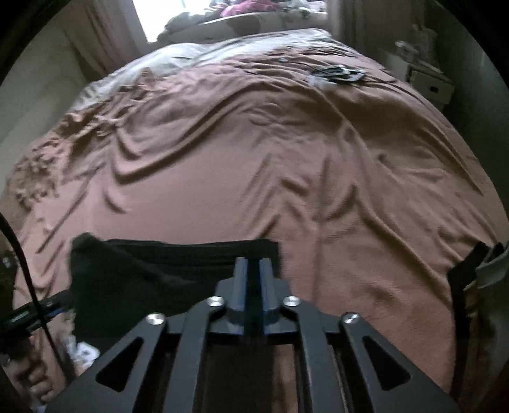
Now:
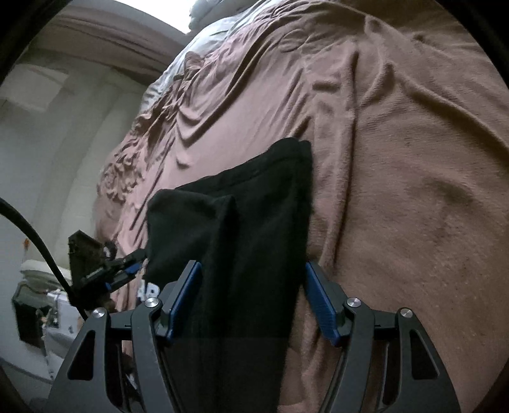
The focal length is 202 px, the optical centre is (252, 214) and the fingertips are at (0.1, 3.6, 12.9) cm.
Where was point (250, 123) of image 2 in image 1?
[206, 192]
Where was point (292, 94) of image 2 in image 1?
[258, 180]
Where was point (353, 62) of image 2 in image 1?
[324, 170]
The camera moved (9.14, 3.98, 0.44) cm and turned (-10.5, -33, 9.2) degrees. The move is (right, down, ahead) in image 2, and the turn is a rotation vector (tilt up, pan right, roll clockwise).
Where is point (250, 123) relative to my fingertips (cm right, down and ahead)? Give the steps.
Match in image 1: (206, 192)
Lens distortion: small
Corrected for the turn = (206, 192) rotated by (10.5, 33, -9.2) degrees = (320, 149)
Shift in x = 320 - 250 = 70 px
Pixels from centre = 320 - 252 = 68 px
Depth = (focal length · move right - pixels from centre · move ahead) / shift = (202 · 9.14 - 68 · 0.44) / 70 = (1846.28 - 29.92) / 70 = 1816.36 / 70 = 25.9 cm
Right of the camera ≈ -0.3 cm
Down from the camera ≈ -12.6 cm
Offset = (right, down, depth) - fingertips = (-0.3, -12.6, 25.9) - (0.1, 3.6, 12.9) = (-0.4, -16.2, 13.0) cm
Would closing now pinch that exact spot? no
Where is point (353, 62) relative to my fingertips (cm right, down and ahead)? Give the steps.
Match in image 1: (324, 170)
Lens distortion: too large to triangulate
Depth by eye ≈ 14.1 cm
Right of the camera ≈ 10.3 cm
Down from the camera ≈ -15.5 cm
Offset = (right, down, depth) - fingertips = (10.3, -15.5, 14.1) - (0.1, 3.6, 12.9) = (10.2, -19.1, 1.2) cm
Would closing now pinch that exact spot? no
